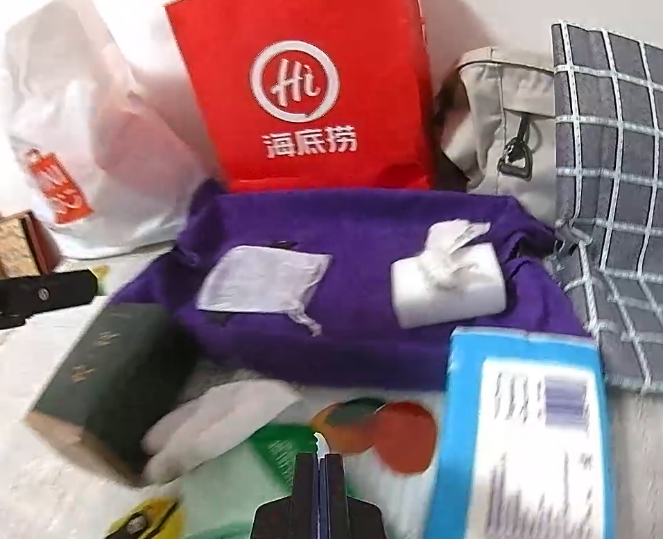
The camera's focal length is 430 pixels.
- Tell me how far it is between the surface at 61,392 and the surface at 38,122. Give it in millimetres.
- 303 millimetres
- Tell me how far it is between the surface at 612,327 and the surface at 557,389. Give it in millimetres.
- 102 millimetres
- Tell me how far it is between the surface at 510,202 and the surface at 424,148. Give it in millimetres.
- 97 millimetres
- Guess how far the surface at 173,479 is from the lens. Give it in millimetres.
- 229 millimetres
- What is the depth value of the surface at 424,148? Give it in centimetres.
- 40.2 centimetres
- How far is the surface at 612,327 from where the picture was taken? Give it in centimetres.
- 24.9 centimetres
